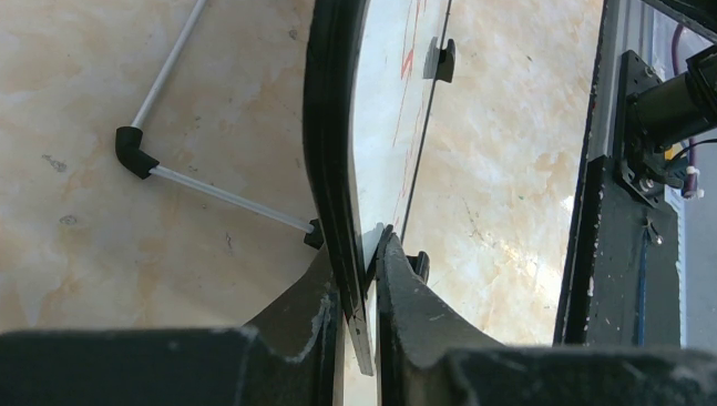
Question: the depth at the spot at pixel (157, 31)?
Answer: 245 mm or so.

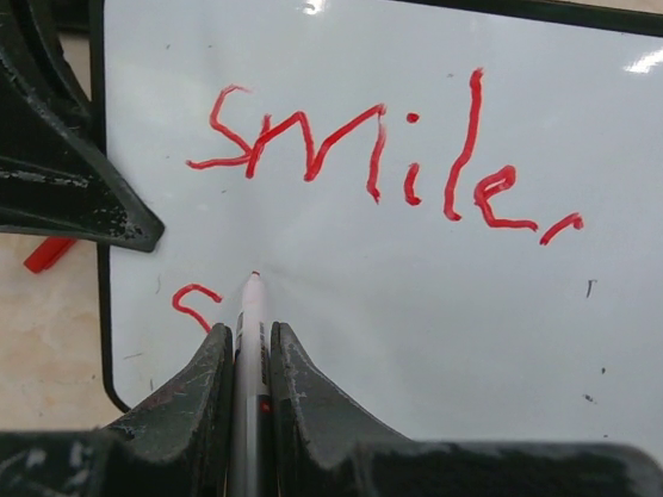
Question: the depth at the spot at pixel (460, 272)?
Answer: 197 mm or so.

